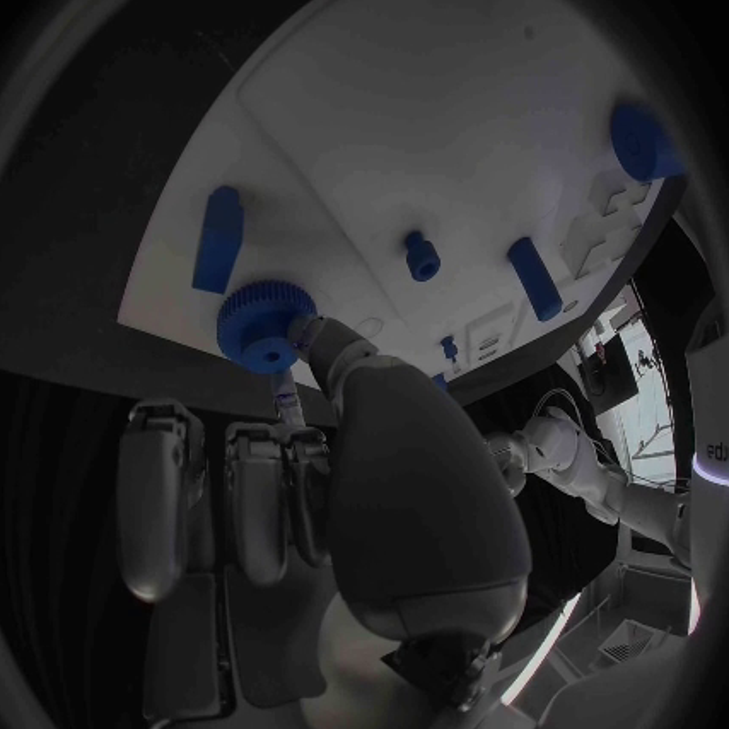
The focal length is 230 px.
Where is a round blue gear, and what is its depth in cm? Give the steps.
Pixel: (253, 323)
Edges: (244, 366), (281, 281)
Span in the image = sqrt((281 - 244)^2 + (366 - 281)^2) = 93 px
True span: about 4.7 cm
Depth = focal length * true span / span in the image = 230 * 4.7 / 93 = 11.6 cm
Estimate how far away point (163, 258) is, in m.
0.075
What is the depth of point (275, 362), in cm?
14.0
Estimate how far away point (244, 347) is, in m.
0.122
